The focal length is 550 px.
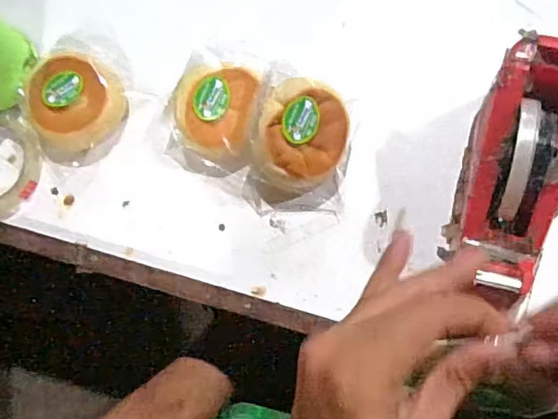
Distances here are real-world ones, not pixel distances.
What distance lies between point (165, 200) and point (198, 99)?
99 millimetres

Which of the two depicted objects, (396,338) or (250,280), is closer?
(396,338)

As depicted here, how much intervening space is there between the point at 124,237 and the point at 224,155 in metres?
0.12

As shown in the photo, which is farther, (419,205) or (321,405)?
(419,205)

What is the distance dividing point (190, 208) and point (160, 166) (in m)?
0.05

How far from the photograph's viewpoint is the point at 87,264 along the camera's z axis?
514 millimetres

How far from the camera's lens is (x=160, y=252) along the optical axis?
514mm

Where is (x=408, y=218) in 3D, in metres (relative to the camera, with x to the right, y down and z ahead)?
(0.115, 0.010, 0.483)

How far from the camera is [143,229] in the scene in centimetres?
52.3

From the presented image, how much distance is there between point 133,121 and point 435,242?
0.30m

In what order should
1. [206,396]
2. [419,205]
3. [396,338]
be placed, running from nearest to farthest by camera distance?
[396,338] → [419,205] → [206,396]

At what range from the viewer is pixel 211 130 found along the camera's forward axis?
1.638ft

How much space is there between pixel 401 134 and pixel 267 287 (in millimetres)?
184

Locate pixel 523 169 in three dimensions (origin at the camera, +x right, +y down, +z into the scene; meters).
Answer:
(0.170, -0.026, 0.377)

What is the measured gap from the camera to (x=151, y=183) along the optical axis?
21.06 inches

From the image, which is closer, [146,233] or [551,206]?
[551,206]

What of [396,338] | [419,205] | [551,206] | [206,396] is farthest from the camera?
[206,396]

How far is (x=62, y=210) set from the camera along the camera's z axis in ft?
1.76

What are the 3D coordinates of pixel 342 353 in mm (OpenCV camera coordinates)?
(26, 59, 216)

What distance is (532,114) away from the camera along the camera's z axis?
14.89 inches

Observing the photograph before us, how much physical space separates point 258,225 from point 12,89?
10.45 inches

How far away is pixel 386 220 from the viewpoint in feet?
1.60

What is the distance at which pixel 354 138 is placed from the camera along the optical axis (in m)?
0.51
